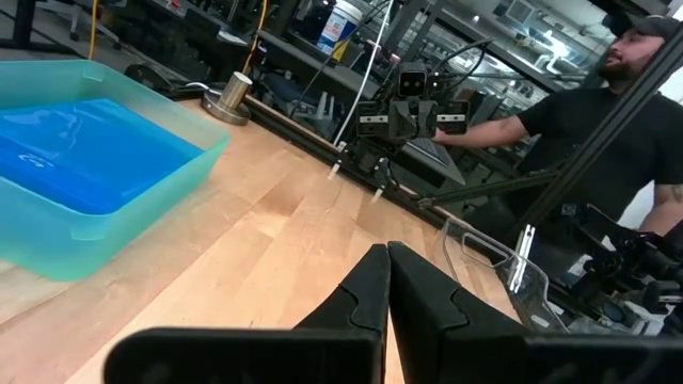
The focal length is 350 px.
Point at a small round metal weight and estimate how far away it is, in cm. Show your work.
Pixel: (227, 96)
Opposite edges: (202, 95), (243, 98)
Span in the image = √((243 - 202)² + (98 - 95)²) = 41 px
True span ≈ 7.8 cm
Depth = focal length · true span / span in the image = 350 · 7.8 / 41 = 66.6 cm
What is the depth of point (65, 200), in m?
0.27
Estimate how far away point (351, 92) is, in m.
1.05
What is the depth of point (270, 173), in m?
0.58
